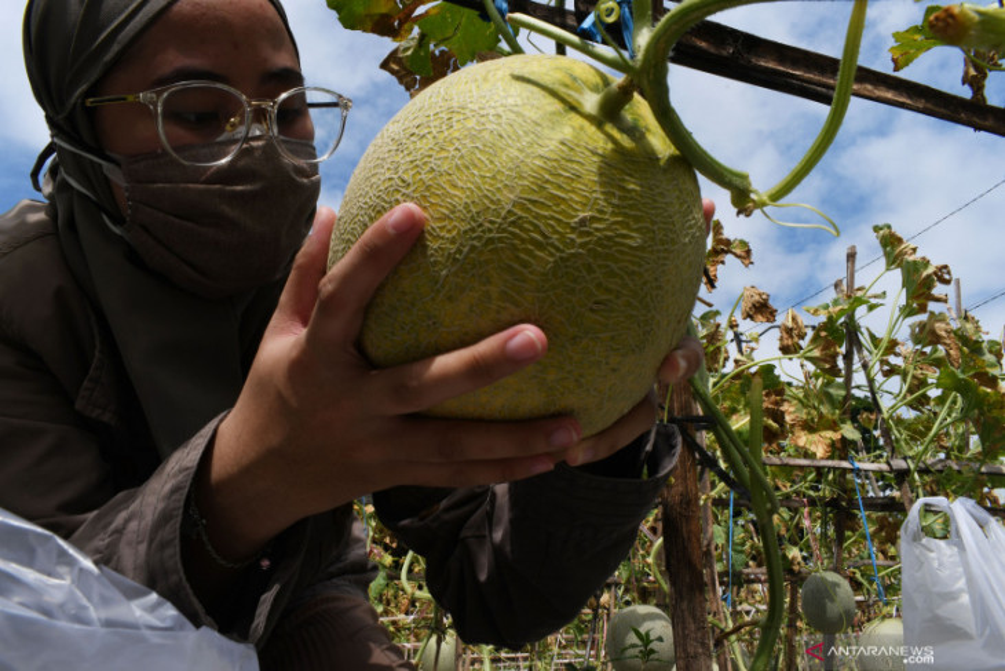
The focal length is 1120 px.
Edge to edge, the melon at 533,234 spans 177 mm.
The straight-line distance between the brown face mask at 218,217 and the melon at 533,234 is 301 mm.
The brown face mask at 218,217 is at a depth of 744 mm.
